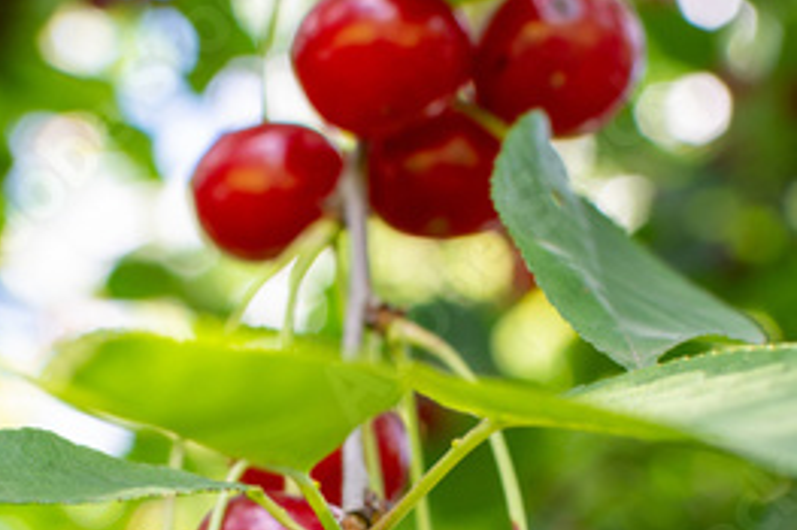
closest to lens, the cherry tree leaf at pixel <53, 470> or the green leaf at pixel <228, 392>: the green leaf
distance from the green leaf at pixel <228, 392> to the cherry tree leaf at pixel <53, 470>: 3 centimetres
